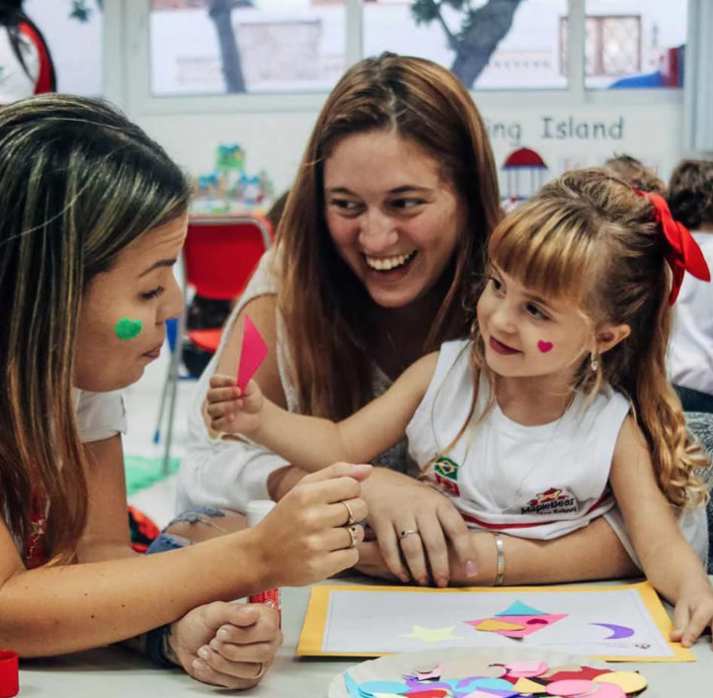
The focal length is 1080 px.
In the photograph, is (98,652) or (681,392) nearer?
(98,652)

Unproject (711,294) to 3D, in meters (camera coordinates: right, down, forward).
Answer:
(0.93, -0.14, 2.81)

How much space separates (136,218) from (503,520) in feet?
1.99

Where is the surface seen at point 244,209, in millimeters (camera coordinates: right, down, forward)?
(-624, -777, 5979)

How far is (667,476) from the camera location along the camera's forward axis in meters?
1.32

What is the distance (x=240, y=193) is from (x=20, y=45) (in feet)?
11.8

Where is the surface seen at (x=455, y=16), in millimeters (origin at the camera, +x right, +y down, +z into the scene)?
(553, -1850, 5978)

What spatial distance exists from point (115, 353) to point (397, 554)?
0.41 m

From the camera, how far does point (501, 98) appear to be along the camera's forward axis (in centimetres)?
599

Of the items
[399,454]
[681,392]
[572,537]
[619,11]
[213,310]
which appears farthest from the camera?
[619,11]

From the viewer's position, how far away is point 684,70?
5842 mm

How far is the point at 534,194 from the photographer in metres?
1.49

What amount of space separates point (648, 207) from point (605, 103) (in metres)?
4.78

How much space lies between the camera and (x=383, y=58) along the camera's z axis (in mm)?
1639

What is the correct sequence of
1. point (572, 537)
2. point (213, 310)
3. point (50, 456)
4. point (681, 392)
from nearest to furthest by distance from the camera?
point (50, 456), point (572, 537), point (681, 392), point (213, 310)

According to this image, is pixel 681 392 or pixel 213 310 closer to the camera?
pixel 681 392

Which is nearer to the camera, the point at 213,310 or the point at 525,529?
the point at 525,529

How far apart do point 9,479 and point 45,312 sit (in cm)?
16

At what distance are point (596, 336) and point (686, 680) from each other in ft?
1.75

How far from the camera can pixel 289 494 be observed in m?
0.95

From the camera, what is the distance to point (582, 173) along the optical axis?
4.84 ft

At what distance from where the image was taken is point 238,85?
619 cm

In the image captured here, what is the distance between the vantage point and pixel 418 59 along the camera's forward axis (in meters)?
1.63
